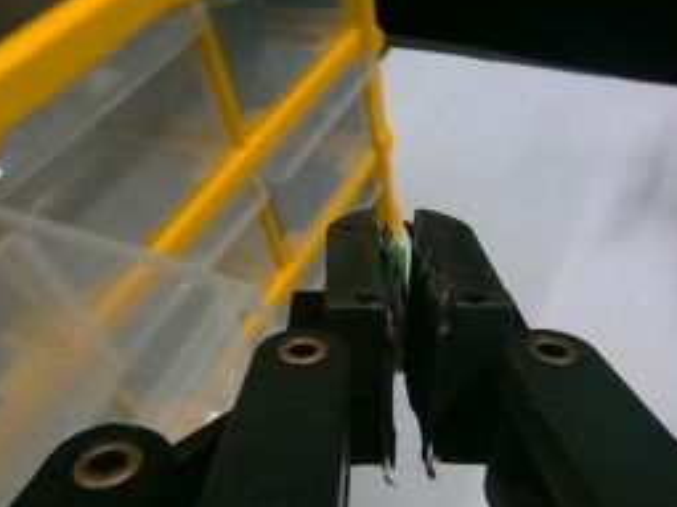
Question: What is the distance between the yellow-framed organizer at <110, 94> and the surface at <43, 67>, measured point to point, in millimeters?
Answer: 24 millimeters

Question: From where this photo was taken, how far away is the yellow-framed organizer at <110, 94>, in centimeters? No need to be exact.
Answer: 20 centimeters

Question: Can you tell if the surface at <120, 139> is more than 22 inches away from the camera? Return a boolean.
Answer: False

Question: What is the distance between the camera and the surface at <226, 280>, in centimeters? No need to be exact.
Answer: 13 centimeters

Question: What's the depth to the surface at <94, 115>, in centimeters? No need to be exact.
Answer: 19 centimeters

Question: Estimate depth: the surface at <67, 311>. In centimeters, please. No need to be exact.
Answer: 18 centimeters

